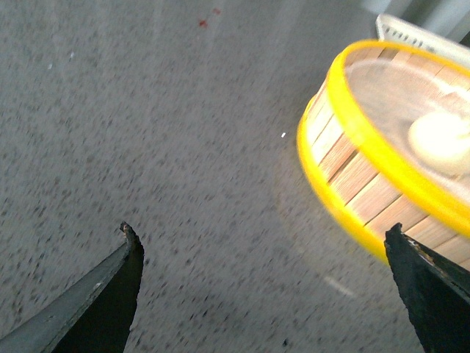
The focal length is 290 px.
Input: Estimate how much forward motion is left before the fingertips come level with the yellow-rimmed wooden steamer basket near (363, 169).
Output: 3.2 inches
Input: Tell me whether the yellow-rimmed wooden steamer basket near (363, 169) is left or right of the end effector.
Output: right
